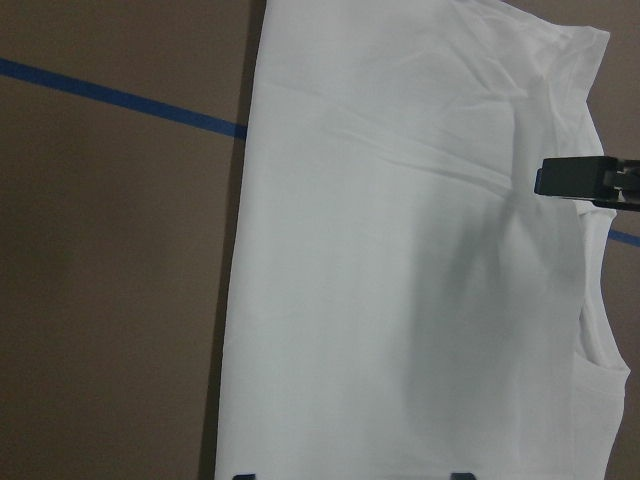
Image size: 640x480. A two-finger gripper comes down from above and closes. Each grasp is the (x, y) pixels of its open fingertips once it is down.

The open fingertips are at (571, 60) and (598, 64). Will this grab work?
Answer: Yes

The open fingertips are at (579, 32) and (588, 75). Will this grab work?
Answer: No

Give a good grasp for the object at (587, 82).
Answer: [[564, 59], [604, 64]]

